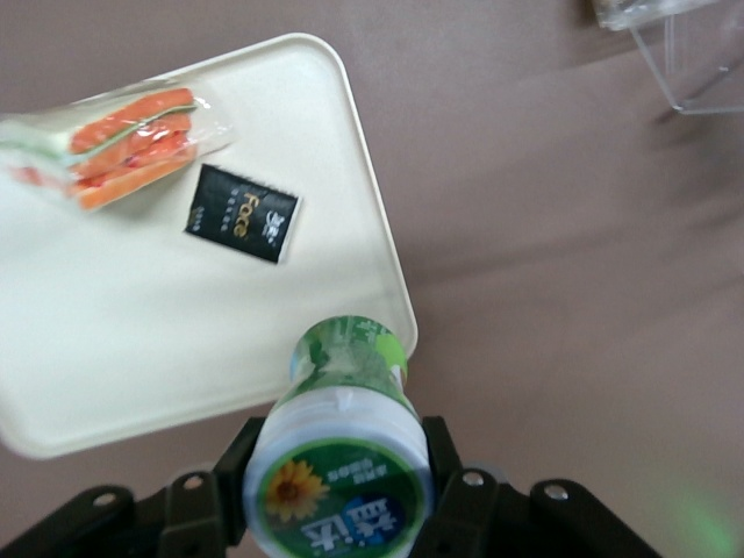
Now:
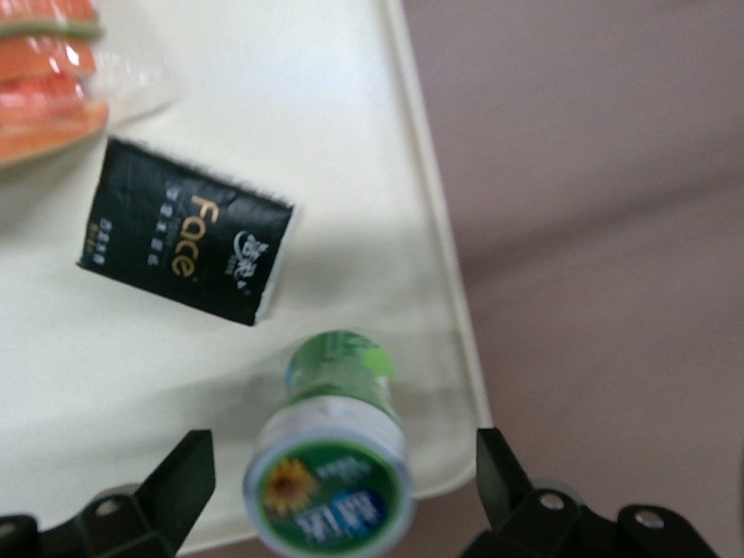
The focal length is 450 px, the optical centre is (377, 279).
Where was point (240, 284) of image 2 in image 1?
[269, 240]
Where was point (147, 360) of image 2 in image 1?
[216, 289]
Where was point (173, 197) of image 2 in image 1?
[235, 194]
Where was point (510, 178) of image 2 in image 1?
[422, 179]
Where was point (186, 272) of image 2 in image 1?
[241, 234]
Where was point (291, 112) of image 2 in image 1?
[296, 145]
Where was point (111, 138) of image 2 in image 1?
[202, 163]
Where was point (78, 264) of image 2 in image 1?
[184, 231]
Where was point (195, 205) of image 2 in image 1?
[246, 198]
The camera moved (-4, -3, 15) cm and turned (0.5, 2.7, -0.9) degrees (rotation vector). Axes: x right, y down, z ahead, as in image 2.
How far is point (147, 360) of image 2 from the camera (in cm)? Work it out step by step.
In image 1: (216, 289)
Lens distortion: small
With the camera's turn undone = (216, 289) rotated by (-0.5, -2.7, 0.9) degrees = (191, 290)
Parallax in y = 290 − 360 = -70 px
Pixels from centre = 290 − 279 = 11 px
Depth = (focal length × move down − pixels from centre × move ahead) ÷ parallax = (450 × (-3) − 11 × 15) ÷ (-70) = (-1350 − 165) ÷ (-70) = -1515 ÷ (-70) = 21.6 cm
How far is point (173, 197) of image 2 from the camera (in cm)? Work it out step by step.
In image 1: (235, 194)
Lens distortion: small
With the camera's turn undone = (235, 194) rotated by (-0.5, -2.7, 0.9) degrees = (213, 194)
Parallax in x = 213 − 173 = 40 px
Pixels from centre = 213 − 377 = -164 px
Depth = (focal length × move right − pixels from centre × move ahead) ÷ parallax = (450 × (-4) − (-164) × 15) ÷ 40 = (-1800 − (-2460)) ÷ 40 = 660 ÷ 40 = 16.5 cm
